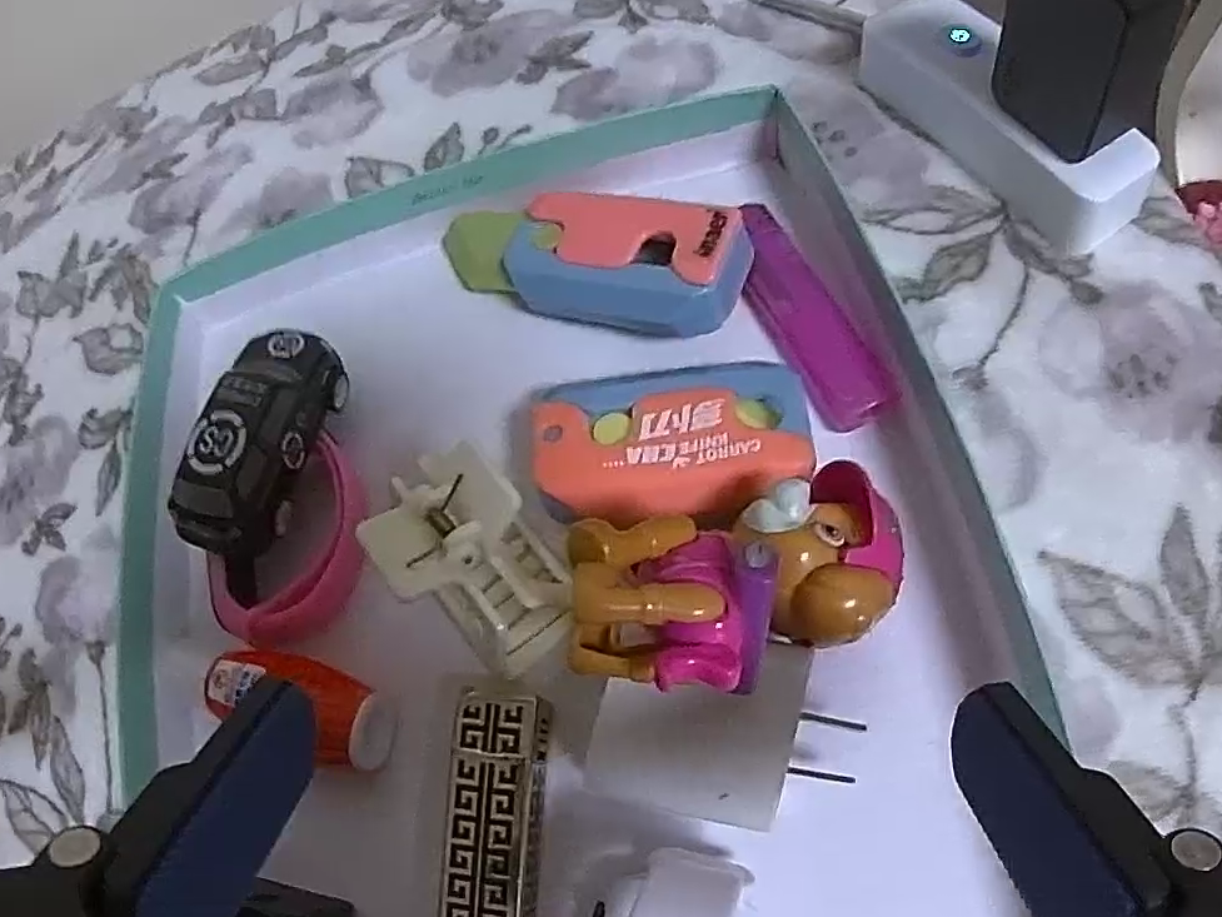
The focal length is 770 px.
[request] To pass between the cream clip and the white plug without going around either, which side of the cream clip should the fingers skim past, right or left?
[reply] right
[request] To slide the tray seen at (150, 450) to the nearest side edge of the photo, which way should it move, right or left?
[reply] left
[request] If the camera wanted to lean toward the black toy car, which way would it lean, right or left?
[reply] left
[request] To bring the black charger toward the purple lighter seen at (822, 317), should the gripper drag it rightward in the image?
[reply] no
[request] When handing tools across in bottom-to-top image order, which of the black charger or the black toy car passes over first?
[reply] the black toy car
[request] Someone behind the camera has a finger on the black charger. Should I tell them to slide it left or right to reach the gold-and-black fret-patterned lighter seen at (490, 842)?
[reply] left
